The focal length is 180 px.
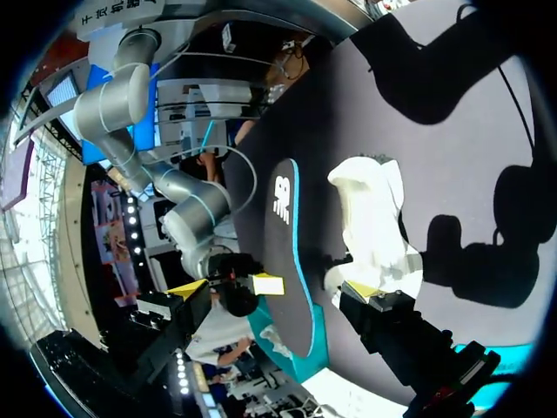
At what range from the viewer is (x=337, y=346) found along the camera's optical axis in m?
0.45

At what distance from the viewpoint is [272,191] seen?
0.778 ft

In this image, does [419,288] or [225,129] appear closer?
[419,288]

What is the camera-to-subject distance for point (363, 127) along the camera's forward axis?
0.961 feet

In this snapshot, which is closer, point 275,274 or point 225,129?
point 275,274

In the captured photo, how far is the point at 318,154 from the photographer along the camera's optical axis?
16.15 inches

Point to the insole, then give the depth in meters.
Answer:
(285,234), 0.207 meters

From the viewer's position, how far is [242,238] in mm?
977

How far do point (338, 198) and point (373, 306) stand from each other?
346mm

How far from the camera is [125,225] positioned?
4074 millimetres

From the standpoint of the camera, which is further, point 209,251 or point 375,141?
point 209,251

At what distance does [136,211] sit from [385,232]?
594.1cm

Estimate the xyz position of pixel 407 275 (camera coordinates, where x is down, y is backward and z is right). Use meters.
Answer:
(0.096, -0.221, 0.203)

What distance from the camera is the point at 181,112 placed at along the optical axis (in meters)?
2.92

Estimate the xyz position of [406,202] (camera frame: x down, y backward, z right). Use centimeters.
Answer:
(-1.8, -25.4, 21.9)

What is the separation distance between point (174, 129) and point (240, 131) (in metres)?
3.14

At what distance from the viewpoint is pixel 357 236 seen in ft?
0.81

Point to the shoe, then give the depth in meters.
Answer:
(374, 219), 0.233 meters

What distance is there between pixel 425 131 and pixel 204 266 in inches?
18.31
